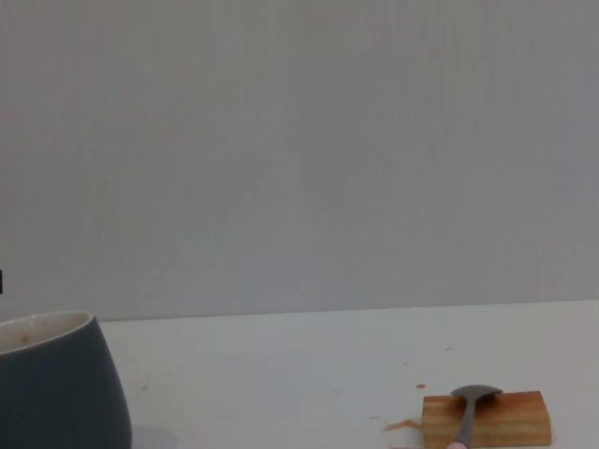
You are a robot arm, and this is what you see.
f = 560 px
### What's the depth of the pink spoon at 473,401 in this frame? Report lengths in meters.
0.302 m

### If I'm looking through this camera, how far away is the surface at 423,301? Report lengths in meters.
0.542 m

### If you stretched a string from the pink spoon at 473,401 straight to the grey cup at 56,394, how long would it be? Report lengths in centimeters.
20.8 cm

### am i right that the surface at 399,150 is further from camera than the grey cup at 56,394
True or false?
true

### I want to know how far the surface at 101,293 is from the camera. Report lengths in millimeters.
640 mm

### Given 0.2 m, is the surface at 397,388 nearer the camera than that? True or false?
false

